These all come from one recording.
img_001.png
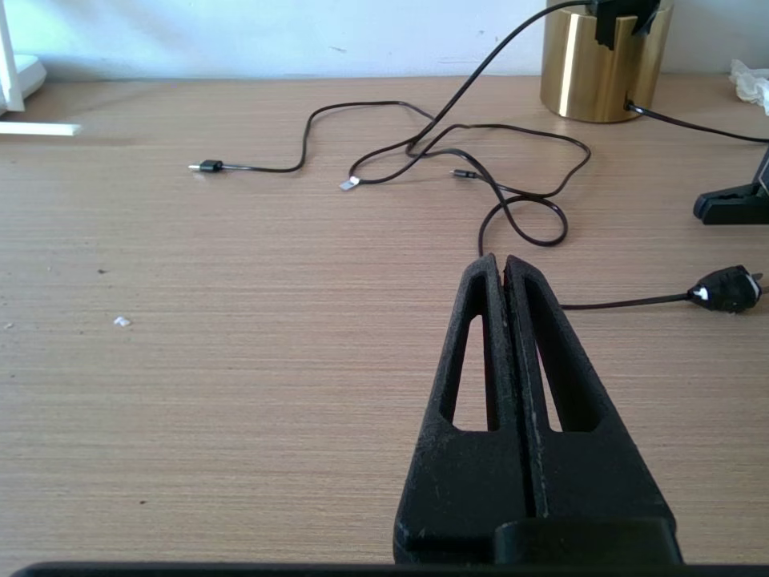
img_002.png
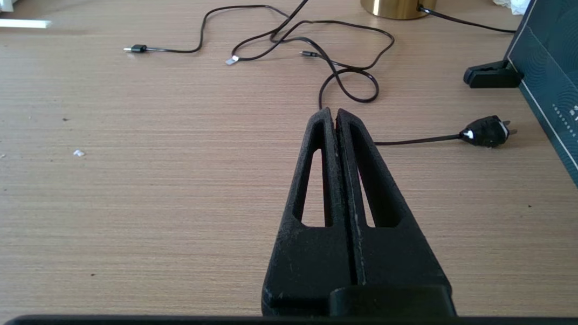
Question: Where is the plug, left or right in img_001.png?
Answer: right

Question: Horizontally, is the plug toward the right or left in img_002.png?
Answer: right

